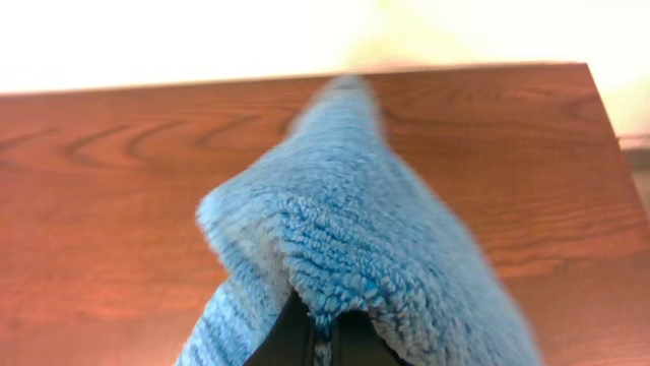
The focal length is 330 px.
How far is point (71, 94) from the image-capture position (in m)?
0.545

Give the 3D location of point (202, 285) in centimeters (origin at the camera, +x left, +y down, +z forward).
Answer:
(16.7, 14.5, 46.0)

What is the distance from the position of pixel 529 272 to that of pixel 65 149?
73.4 cm

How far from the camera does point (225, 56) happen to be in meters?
0.511

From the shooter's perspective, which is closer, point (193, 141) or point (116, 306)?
point (116, 306)

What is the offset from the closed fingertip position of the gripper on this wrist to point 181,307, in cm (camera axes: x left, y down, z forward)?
(19.3, 13.8, 35.6)

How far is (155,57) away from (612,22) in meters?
0.708

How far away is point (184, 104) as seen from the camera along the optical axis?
0.545 meters

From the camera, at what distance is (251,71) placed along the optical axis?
54.8 centimetres

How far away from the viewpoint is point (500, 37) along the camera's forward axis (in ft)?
1.702

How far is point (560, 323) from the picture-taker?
0.460 meters

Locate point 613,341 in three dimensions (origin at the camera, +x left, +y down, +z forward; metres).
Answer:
(-0.407, 0.222, 0.456)

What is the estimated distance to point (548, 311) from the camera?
0.464m

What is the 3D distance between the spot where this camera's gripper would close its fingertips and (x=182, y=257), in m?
0.432

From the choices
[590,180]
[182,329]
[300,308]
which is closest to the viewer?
[300,308]

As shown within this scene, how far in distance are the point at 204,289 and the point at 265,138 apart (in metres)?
0.242

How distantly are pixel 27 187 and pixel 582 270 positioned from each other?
84.0 centimetres

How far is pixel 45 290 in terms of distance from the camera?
1.478ft

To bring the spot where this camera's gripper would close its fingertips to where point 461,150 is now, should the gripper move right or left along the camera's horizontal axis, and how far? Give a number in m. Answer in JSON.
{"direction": "right", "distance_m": 0.228}

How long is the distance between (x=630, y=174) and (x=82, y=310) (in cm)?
85.6

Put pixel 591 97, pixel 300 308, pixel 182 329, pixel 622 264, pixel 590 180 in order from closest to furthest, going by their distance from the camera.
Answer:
pixel 300 308 → pixel 182 329 → pixel 622 264 → pixel 590 180 → pixel 591 97

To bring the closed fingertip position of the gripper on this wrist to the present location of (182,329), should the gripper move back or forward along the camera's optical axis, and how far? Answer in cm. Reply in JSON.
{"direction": "forward", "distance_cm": 34.7}

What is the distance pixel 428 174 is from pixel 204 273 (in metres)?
0.368

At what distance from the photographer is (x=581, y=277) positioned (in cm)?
48.1

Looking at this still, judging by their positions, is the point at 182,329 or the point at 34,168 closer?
the point at 182,329

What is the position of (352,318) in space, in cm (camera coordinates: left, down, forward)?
(-0.7, 3.0, 7.2)

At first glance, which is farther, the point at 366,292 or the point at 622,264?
the point at 622,264
